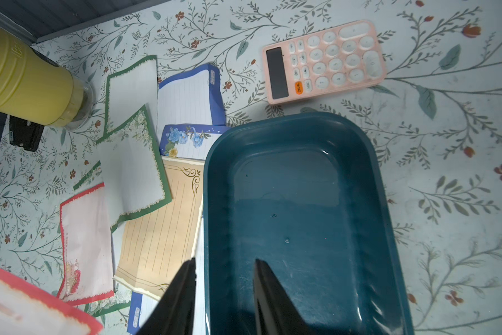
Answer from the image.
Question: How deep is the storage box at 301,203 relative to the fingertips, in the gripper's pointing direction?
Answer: about 4.9 inches

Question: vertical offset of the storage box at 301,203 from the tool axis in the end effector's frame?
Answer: down 2.2 inches

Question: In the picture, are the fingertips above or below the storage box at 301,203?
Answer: below

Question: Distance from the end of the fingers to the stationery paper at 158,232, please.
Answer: about 8.6 inches

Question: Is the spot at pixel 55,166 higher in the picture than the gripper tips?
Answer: yes

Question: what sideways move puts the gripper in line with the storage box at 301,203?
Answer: right 3.5 inches

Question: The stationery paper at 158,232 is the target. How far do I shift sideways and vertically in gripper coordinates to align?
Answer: left 4.1 inches, down 4.8 inches

